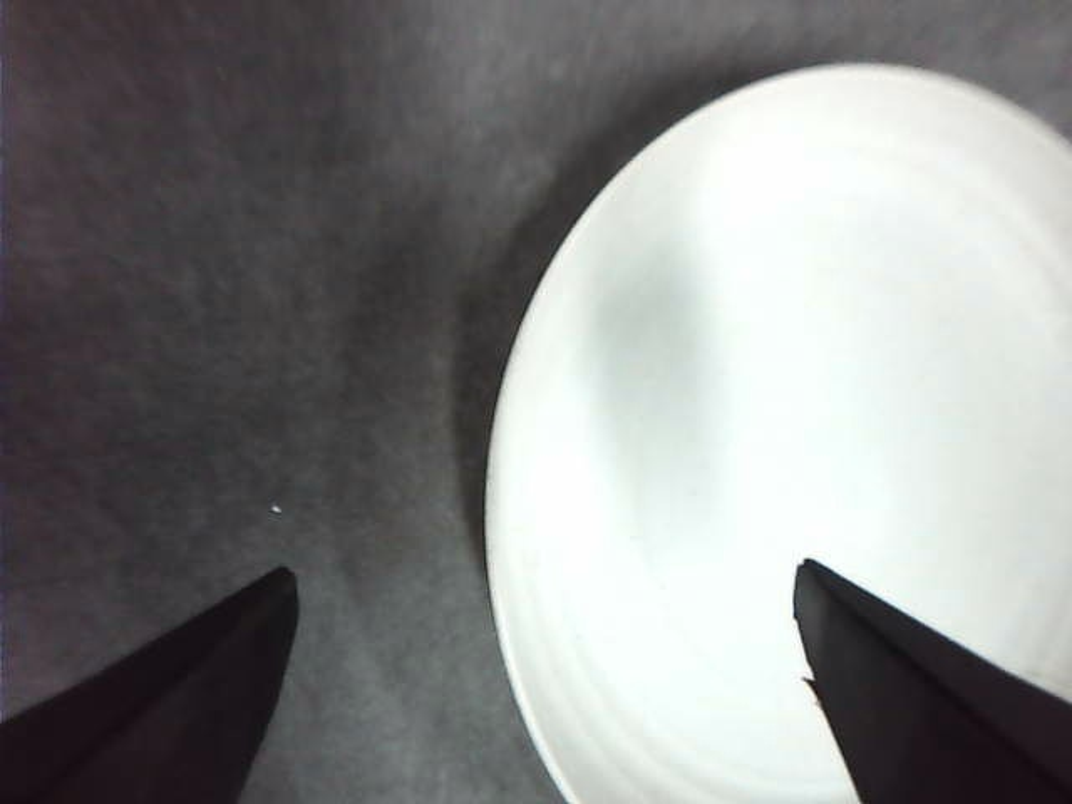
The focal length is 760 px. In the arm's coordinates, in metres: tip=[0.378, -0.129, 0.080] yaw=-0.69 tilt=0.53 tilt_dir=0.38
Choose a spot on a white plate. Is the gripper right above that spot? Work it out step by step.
White plate: at (788, 419)
Going straight down, the gripper lands at: (510, 564)
Error right in the image: about 0.077 m
Error up in the image: about 0.032 m
Image right, in the arm's axes = (cos(yaw), sin(yaw)) = (cos(-0.69), sin(-0.69)) = (0.771, -0.637)
Image up, in the arm's axes = (-sin(yaw), cos(yaw)) = (0.637, 0.771)
Move = error right * image right + error up * image up = 0.077 * (0.771, -0.637) + 0.032 * (0.637, 0.771) = (0.080, -0.024) m
Goal = tip + move = (0.378, -0.129) + (0.080, -0.024) = (0.458, -0.153) m
Length of the move = sqrt(0.080^2 + (-0.024)^2) = 0.084 m
Lined up (within 0.02 m)? 0.084 >= 0.02, so no
